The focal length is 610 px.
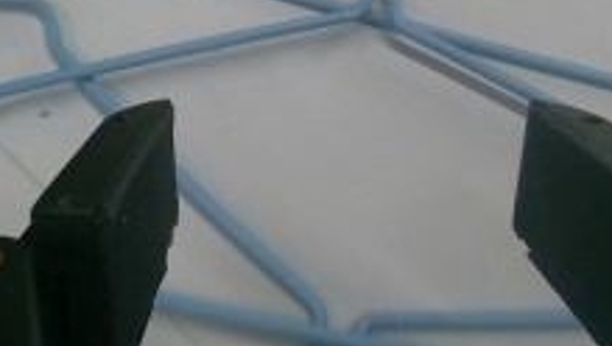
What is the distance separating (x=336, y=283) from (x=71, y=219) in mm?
113

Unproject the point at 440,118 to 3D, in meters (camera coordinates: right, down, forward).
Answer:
(0.042, -0.017, 0.190)

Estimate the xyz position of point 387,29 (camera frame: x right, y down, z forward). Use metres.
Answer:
(0.027, -0.049, 0.203)

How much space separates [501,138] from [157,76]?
0.367 feet

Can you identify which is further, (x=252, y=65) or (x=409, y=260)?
(x=252, y=65)

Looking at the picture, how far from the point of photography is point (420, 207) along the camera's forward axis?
0.588 feet

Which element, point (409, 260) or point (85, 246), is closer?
point (85, 246)

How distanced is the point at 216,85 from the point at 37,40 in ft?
0.223

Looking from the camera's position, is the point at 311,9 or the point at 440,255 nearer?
the point at 440,255

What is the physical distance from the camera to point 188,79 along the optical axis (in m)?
0.199

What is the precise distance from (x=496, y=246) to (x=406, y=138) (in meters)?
0.041

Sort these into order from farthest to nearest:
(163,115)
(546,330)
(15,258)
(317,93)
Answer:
(317,93), (546,330), (163,115), (15,258)

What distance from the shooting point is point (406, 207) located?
0.179 m

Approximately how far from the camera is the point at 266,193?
0.183 m

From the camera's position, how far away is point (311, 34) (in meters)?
0.203

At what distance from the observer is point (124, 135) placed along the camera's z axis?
0.085 meters

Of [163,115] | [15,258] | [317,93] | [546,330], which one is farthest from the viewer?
[317,93]

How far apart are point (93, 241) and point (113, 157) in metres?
0.015

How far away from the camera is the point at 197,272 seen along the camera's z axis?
0.575ft

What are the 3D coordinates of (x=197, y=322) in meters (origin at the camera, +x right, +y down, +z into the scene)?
(-0.030, 0.040, 0.170)

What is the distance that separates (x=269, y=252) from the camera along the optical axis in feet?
0.574

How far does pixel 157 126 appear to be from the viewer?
88 mm

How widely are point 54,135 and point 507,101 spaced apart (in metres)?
0.144
